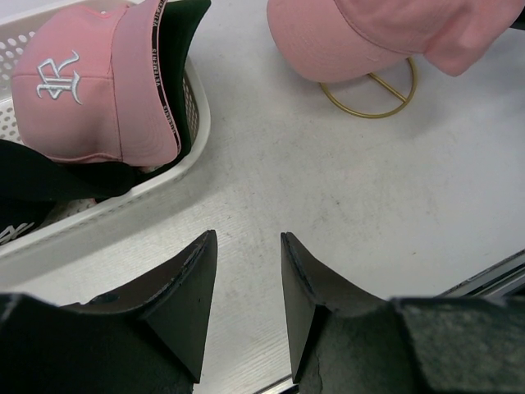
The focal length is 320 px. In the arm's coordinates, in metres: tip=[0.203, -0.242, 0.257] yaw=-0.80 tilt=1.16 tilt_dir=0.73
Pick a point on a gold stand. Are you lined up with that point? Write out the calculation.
Gold stand: at (405, 100)
Going straight down, the gripper lands at: (240, 270)
Offset right in the picture ≈ 0.224 m
Offset up in the picture ≈ 0.235 m
Picture right, in the arm's axes = (cos(yaw), sin(yaw)) = (cos(-0.80), sin(-0.80)) = (0.697, -0.717)
Picture up, in the arm's axes = (-sin(yaw), cos(yaw)) = (0.717, 0.697)
Move = offset right × picture right + offset up × picture up = 0.224 × (0.697, -0.717) + 0.235 × (0.717, 0.697) = (0.325, 0.003) m
New position = tip + move = (0.203, -0.242) + (0.325, 0.003) = (0.528, -0.239) m
Length of the move = √(0.325² + 0.003²) = 0.325 m
Lined up (within 0.02 m)? 0.325 ≥ 0.02, so no
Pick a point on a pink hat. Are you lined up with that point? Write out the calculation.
Pink hat: at (332, 40)
Going straight down, the gripper lands at: (240, 270)
Offset right in the picture ≈ 0.087 m
Offset up in the picture ≈ 0.229 m
Picture right, in the arm's axes = (cos(yaw), sin(yaw)) = (cos(-0.80), sin(-0.80)) = (0.697, -0.717)
Picture up, in the arm's axes = (-sin(yaw), cos(yaw)) = (0.717, 0.697)
Move = offset right × picture right + offset up × picture up = 0.087 × (0.697, -0.717) + 0.229 × (0.717, 0.697) = (0.225, 0.097) m
New position = tip + move = (0.203, -0.242) + (0.225, 0.097) = (0.428, -0.145) m
Length of the move = √(0.225² + 0.097²) = 0.245 m
Lined up (within 0.02 m)? 0.245 ≥ 0.02, so no
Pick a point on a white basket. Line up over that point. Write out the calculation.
White basket: at (19, 28)
Going straight down, the gripper lands at: (240, 270)
Offset right in the picture ≈ -0.250 m
Offset up in the picture ≈ 0.249 m
Picture right, in the arm's axes = (cos(yaw), sin(yaw)) = (cos(-0.80), sin(-0.80)) = (0.697, -0.717)
Picture up, in the arm's axes = (-sin(yaw), cos(yaw)) = (0.717, 0.697)
Move = offset right × picture right + offset up × picture up = -0.250 × (0.697, -0.717) + 0.249 × (0.717, 0.697) = (0.004, 0.353) m
New position = tip + move = (0.203, -0.242) + (0.004, 0.353) = (0.207, 0.111) m
Length of the move = √(0.004² + 0.353²) = 0.353 m
Lined up to begin with (within 0.02 m)? 0.353 ≥ 0.02, so no
